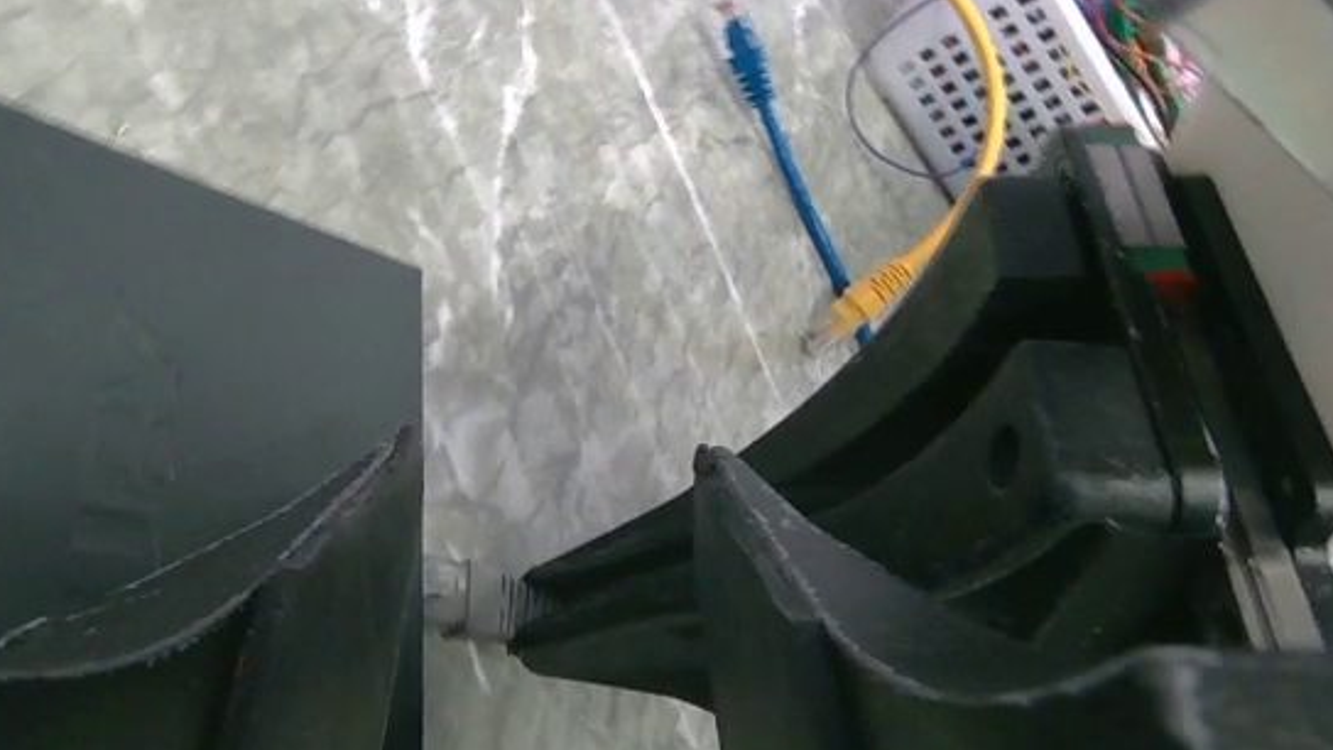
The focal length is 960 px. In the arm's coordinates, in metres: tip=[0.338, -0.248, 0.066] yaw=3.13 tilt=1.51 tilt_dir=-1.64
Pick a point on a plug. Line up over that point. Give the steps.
Plug: pixel (469, 601)
Going straight down, the gripper lands at: (362, 559)
Gap right in the image: about 0.014 m
Gap up in the image: about -0.009 m
Image right, in the arm's axes = (cos(yaw), sin(yaw)) = (cos(3.13), sin(3.13)) = (-1.000, 0.012)
Image up, in the arm's axes = (-sin(yaw), cos(yaw)) = (-0.012, -1.000)
Move = gap right * image right + gap up * image up = 0.014 * (-1.000, 0.012) + (-0.009) * (-0.012, -1.000) = (-0.014, 0.009) m
New position = tip + move = (0.338, -0.248) + (-0.014, 0.009) = (0.324, -0.239) m
Length of the move = sqrt((-0.014)^2 + 0.009^2) = 0.017 m
Lined up already (within 0.02 m)? 0.017 < 0.02, so yes
